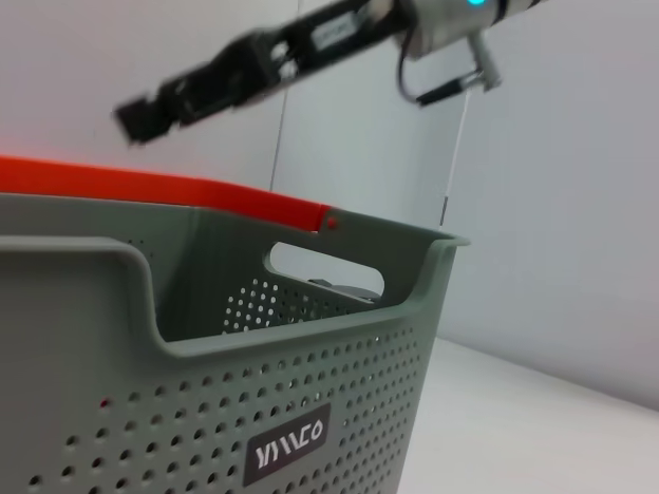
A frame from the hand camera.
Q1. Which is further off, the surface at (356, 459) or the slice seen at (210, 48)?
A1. Not in this picture

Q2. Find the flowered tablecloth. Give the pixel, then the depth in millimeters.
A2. Can't see any flowered tablecloth

Q3. Point to the bin, then give the depth in millimeters.
A3. (204, 415), 239 millimeters

